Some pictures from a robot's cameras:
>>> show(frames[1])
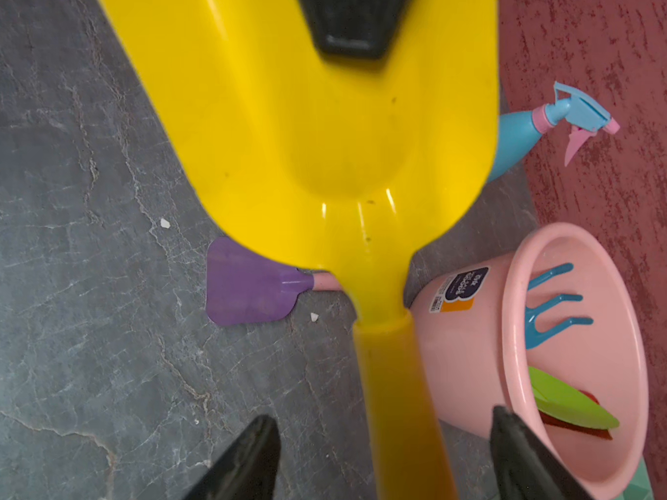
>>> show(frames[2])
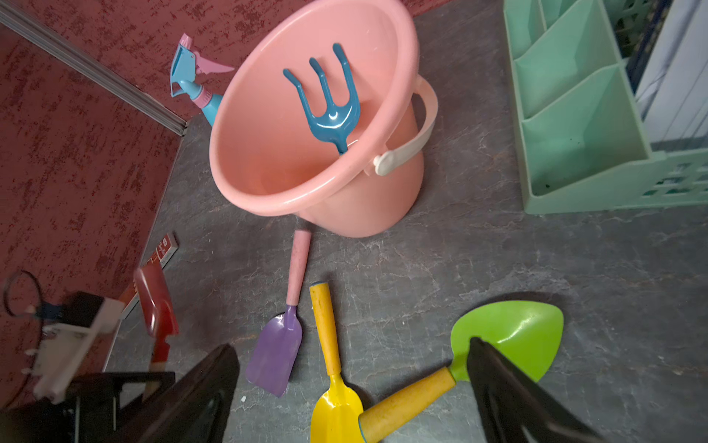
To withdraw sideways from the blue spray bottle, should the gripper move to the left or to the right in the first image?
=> left
